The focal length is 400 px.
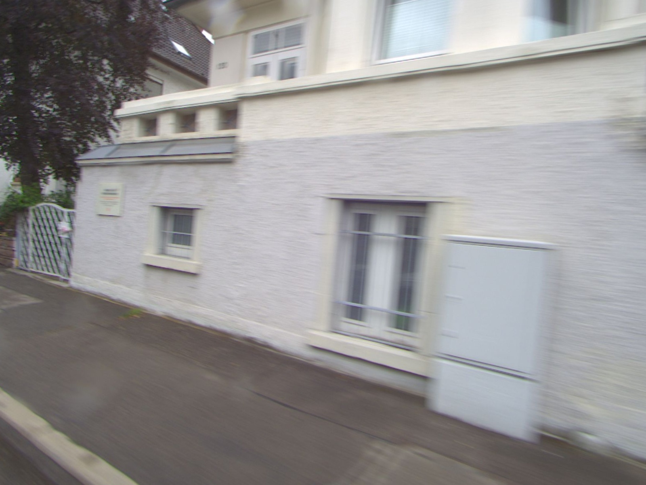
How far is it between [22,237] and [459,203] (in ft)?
28.4

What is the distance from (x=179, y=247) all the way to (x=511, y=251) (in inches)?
175

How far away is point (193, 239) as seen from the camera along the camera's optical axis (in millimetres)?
5556

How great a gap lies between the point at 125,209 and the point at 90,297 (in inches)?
58.8

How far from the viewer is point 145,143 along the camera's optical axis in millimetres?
6135

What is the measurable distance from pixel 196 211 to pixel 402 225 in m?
2.90

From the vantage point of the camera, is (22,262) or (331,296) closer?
(331,296)

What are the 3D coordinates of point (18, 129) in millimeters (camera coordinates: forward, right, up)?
(7641, -5775, 2062)

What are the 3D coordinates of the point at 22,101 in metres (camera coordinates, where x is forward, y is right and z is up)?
(8.57, -6.38, 2.87)

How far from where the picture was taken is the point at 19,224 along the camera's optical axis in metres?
8.12

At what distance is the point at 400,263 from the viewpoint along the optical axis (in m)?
4.14

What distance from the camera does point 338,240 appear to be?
13.9 feet

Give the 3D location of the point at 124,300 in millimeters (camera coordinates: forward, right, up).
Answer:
(6114, -3053, -852)

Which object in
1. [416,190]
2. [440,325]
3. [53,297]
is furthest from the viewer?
[53,297]

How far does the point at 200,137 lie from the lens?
18.2ft

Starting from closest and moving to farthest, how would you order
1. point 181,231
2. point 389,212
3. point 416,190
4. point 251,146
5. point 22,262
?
point 416,190
point 389,212
point 251,146
point 181,231
point 22,262

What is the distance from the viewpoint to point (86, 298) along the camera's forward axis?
20.5 feet

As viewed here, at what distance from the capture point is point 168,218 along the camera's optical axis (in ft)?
19.4

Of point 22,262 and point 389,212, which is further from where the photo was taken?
point 22,262

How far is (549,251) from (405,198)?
53.0 inches

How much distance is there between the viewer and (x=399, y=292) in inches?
167

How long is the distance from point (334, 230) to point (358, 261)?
0.46m

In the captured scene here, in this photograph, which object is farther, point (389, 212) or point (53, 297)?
point (53, 297)
